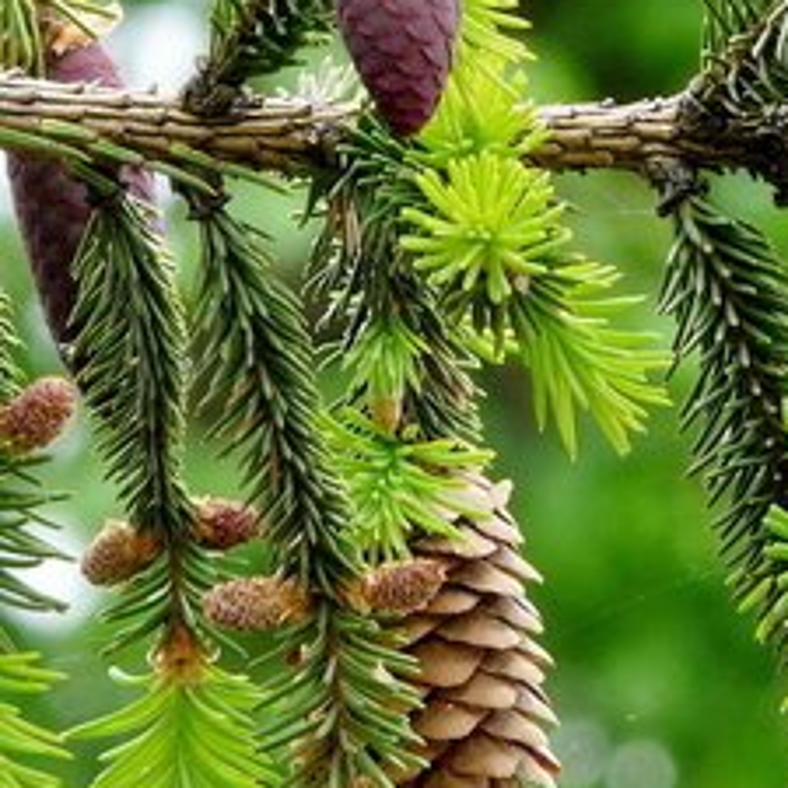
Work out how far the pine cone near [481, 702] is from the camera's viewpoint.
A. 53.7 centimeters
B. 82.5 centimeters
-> B. 82.5 centimeters
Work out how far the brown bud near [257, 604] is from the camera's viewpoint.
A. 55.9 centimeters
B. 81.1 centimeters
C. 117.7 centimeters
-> B. 81.1 centimeters
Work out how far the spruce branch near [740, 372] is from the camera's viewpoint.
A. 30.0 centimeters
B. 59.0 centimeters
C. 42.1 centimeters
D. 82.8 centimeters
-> D. 82.8 centimeters
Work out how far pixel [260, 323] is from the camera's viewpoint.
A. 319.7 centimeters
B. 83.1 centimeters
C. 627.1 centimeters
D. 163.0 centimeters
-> B. 83.1 centimeters
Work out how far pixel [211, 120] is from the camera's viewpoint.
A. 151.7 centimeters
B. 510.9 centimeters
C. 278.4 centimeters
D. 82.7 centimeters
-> D. 82.7 centimeters
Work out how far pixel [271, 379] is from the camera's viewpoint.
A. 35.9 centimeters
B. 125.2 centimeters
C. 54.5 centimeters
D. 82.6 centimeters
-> D. 82.6 centimeters
